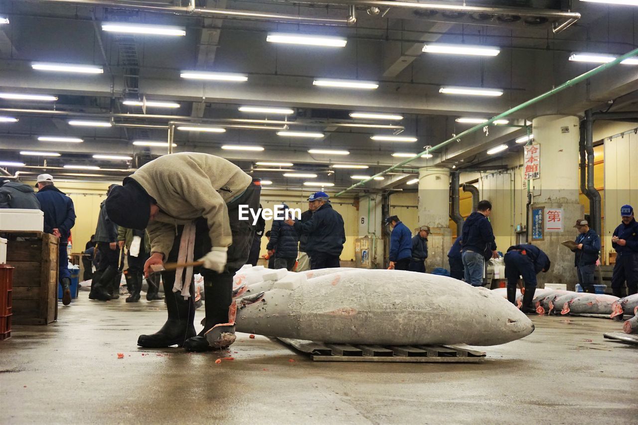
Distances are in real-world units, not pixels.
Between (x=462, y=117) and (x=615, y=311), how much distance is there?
11253 millimetres

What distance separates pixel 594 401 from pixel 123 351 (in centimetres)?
279

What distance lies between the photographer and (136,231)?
27.8 ft

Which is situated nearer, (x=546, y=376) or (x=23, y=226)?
(x=546, y=376)

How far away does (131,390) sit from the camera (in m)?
2.77

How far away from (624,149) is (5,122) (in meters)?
20.7

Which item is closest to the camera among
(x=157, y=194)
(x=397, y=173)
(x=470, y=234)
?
(x=157, y=194)

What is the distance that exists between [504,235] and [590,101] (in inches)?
450

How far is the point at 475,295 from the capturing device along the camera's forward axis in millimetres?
4543

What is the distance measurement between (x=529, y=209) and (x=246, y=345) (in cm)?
1400

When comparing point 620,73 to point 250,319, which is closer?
point 250,319

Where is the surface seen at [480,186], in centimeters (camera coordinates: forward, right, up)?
(3003, 728, 117)

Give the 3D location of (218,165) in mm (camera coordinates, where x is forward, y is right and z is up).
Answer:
(4273, -643, 303)

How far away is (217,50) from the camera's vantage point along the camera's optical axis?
1708 cm

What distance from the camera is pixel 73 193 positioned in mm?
32719

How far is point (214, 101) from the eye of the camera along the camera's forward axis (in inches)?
723

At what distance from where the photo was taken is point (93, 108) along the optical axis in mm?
20562

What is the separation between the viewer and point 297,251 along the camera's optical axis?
40.3ft

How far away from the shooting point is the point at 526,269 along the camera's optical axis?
10.7m

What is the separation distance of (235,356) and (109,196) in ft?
4.15

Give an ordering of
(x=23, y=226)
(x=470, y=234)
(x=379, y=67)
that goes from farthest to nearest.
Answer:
(x=379, y=67)
(x=470, y=234)
(x=23, y=226)

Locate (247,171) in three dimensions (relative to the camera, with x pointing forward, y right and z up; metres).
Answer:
(29.45, -3.16, 1.80)

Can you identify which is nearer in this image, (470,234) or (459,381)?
(459,381)
